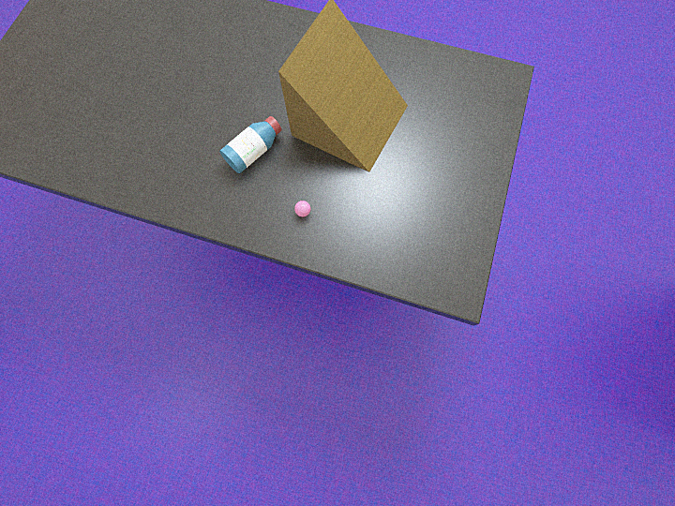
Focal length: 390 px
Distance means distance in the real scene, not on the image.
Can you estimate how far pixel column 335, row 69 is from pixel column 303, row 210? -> 22 cm
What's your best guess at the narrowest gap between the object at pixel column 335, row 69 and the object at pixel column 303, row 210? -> 10 cm
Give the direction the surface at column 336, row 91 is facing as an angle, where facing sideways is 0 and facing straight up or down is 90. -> 45°
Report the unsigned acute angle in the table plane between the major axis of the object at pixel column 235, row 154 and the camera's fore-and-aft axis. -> 45°
